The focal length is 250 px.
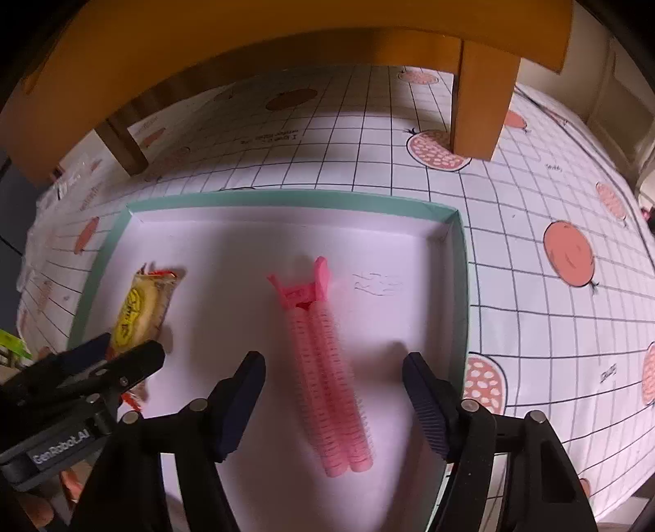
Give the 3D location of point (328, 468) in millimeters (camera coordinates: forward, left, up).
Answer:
(97, 1, -86)

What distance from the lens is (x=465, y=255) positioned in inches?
4.40

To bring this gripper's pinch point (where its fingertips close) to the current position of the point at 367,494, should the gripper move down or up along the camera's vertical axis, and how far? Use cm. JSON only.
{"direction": "down", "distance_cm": 7.2}

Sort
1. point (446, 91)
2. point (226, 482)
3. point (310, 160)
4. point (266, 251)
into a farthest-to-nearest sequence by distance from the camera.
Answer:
point (446, 91) → point (310, 160) → point (266, 251) → point (226, 482)

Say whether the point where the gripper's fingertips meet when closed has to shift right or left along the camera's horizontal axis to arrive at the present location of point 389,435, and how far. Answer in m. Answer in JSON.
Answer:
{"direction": "right", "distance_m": 0.028}

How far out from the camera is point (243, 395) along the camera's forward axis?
81 millimetres

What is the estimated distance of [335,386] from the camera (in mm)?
105

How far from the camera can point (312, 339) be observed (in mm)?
115

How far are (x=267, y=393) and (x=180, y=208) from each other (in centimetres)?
16.5

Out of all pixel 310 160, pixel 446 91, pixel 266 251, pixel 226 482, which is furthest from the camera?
pixel 446 91

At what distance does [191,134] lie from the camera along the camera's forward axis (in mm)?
277

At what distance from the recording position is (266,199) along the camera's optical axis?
156 mm

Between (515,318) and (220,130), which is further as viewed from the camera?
(220,130)

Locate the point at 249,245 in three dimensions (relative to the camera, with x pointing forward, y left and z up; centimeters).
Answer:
(16.8, 5.7, 2.9)

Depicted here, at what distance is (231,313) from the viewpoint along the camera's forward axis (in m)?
0.149

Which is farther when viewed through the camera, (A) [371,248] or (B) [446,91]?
(B) [446,91]

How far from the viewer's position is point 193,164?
0.235 m

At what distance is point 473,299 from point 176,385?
0.641 ft

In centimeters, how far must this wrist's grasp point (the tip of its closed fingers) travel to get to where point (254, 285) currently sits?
6.8

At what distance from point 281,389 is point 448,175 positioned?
0.652 ft

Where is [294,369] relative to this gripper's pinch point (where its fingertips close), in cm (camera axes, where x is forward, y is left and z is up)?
(0.1, 2.1, -0.8)

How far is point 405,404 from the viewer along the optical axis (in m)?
0.115

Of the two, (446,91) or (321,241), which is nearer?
(321,241)

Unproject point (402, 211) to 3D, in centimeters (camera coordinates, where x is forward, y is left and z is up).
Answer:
(14.0, -4.2, 4.4)

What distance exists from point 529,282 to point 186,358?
235 millimetres

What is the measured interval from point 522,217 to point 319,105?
25.7 centimetres

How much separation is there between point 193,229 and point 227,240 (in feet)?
0.139
